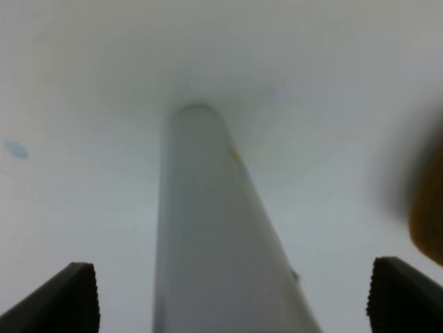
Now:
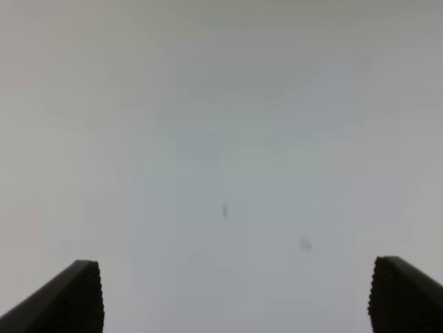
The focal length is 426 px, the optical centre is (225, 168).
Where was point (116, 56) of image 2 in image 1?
out of view
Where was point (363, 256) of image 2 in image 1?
[127, 159]
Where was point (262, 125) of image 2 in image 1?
out of view
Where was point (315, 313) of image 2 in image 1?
[63, 255]
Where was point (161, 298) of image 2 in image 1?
out of view
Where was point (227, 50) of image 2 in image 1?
out of view
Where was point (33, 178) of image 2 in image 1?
out of view
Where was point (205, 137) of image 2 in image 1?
out of view
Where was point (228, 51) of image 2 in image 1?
out of view
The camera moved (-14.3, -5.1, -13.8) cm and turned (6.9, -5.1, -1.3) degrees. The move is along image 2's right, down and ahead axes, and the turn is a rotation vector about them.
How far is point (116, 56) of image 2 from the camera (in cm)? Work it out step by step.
In image 1: out of view, so can't triangulate
Depth by eye ≈ 30.1 cm
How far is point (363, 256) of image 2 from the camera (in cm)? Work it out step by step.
In image 1: (127, 159)
Lens distortion: small
With the camera's turn undone = (127, 159) rotated by (-6.9, 5.1, 1.3) degrees = (166, 208)
Shift in x = 166 - 363 = -197 px
Pixels from centre = 166 - 225 = -59 px
Depth = (focal length × move right - pixels from centre × move ahead) / shift = (426 × (-14.3) - (-59) × (-13.8)) / (-197) = (-6091.8 - 814.2) / (-197) = -6906 / (-197) = 35.1 cm
